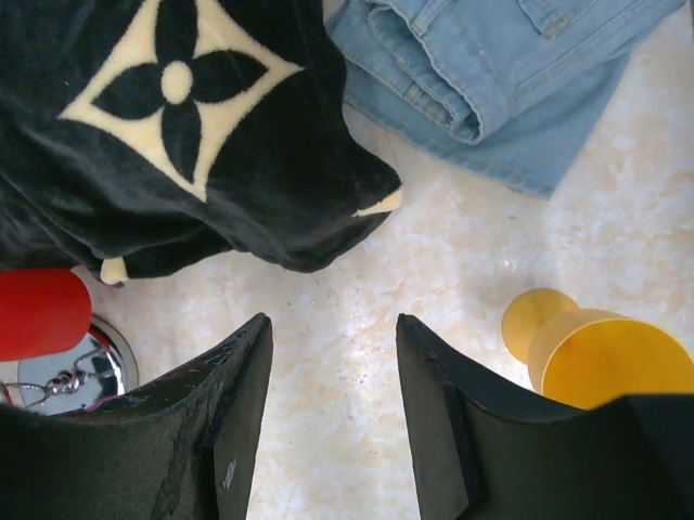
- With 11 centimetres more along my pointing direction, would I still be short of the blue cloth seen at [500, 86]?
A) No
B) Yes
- B) Yes
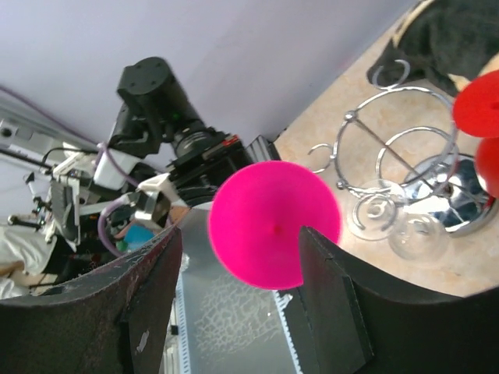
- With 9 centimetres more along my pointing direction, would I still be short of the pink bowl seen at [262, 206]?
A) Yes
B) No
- B) No
